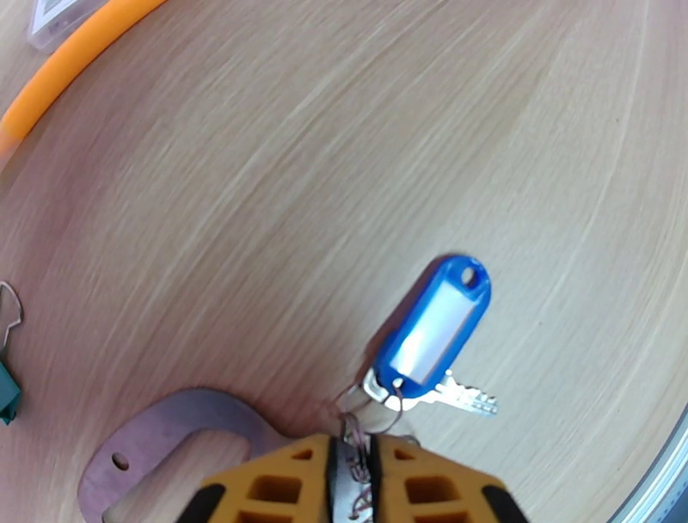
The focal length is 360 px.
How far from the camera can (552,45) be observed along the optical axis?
105mm

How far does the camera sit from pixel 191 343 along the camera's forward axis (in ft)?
0.32

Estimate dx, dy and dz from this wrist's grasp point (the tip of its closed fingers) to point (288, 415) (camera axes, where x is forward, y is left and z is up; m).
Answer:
(0.014, 0.022, 0.003)

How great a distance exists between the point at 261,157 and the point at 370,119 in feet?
0.11

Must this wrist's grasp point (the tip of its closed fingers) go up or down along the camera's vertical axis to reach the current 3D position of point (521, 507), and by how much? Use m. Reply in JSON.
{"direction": "down", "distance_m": 0.063}

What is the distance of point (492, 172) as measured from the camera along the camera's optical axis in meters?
0.11

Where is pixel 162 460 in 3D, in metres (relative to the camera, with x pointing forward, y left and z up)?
(0.100, 0.068, -0.068)

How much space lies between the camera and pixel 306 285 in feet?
0.33

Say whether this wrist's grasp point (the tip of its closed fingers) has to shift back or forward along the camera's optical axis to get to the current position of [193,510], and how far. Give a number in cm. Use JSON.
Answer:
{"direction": "back", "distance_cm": 4.0}

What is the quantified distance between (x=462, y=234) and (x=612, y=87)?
0.363 ft

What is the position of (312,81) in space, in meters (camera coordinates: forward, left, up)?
(0.096, 0.012, 0.056)

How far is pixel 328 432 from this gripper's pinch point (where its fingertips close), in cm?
2.0

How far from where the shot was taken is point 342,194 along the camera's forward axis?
10.0cm

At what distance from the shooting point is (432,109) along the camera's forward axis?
10.1 centimetres

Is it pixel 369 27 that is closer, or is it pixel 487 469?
pixel 369 27

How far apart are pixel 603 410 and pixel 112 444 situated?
20.9 centimetres

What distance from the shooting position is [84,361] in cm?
9.4

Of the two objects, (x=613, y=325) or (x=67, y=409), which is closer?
(x=67, y=409)

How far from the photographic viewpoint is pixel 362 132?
0.10 m

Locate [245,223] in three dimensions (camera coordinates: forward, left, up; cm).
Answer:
(9.8, 3.0, 1.3)

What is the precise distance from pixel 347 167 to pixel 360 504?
112 millimetres

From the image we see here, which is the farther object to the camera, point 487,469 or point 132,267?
point 487,469

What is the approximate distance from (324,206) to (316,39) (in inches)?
2.12

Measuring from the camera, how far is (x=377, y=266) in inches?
4.08

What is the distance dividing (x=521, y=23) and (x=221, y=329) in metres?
0.15
